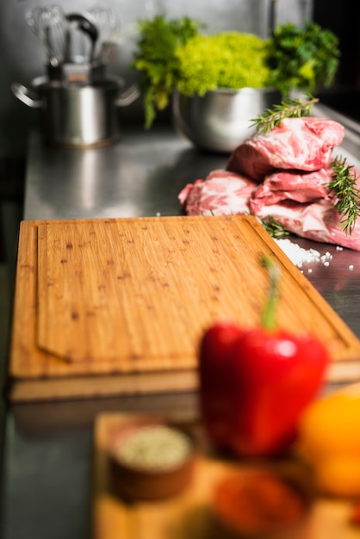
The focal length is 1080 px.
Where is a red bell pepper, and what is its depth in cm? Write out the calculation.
Location: (257, 382)
Endpoints: (237, 455), (273, 265)
Apparent span = √((273 − 237)² + (455 − 265)²) = 193 px
Physical span ≈ 12.5 cm
Distance = focal length × physical span / apparent span = 1080 × 12.5 / 193 = 69.9 cm
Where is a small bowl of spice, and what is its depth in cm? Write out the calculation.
Location: (261, 504)
Endpoints: (213, 504), (310, 505)
Apparent span = √((310 − 213)² + (505 − 504)²) = 97 px
Physical span ≈ 6.0 cm
Distance = focal length × physical span / apparent span = 1080 × 6.0 / 97 = 66.8 cm
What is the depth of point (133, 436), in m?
0.695
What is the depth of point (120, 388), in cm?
78.7
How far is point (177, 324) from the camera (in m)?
0.839
